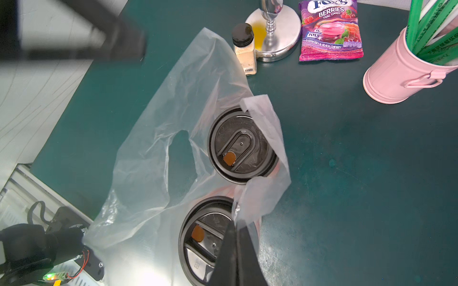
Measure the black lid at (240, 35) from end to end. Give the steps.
True size ≈ 4.2 cm
Endpoints: (232, 37), (253, 33)
Apparent size = √((253 - 232)² + (37 - 33)²) = 21 px
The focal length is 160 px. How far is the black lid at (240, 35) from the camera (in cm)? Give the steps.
Distance from the camera = focal length × true size / apparent size = 160 × 4.2 / 21 = 32.0 cm
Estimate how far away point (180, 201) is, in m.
0.369
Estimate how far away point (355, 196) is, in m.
0.312
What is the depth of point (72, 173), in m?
0.441
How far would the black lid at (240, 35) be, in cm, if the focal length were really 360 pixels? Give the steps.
Distance from the camera = focal length × true size / apparent size = 360 × 4.2 / 21 = 72.0 cm
